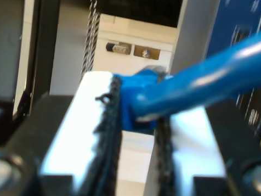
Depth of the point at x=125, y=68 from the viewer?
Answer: 13.3 ft.
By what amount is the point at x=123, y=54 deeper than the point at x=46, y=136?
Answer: 13.2 ft.
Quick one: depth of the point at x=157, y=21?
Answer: 11.9 ft.
